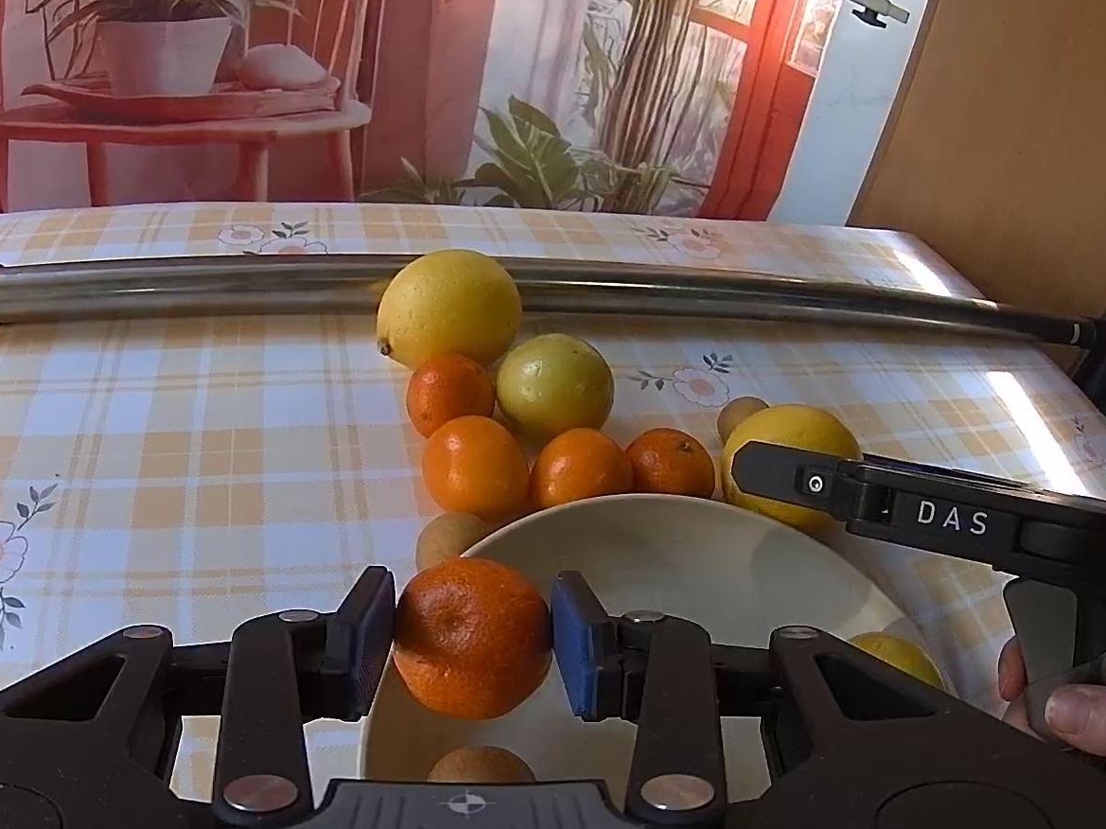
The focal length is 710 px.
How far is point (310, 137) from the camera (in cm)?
68.7
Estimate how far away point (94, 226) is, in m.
0.38
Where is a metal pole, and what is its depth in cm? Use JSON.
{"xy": [218, 293], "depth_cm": 31.5}
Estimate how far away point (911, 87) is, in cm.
54.5
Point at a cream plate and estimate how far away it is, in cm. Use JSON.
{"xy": [672, 563], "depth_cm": 23.7}
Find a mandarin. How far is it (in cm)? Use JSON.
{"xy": [473, 639], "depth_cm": 13.3}
